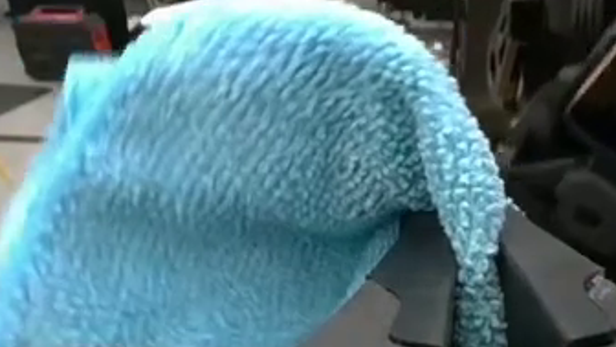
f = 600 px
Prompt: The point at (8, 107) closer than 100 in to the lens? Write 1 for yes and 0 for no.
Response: 0

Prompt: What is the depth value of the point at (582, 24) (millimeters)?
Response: 199 mm.

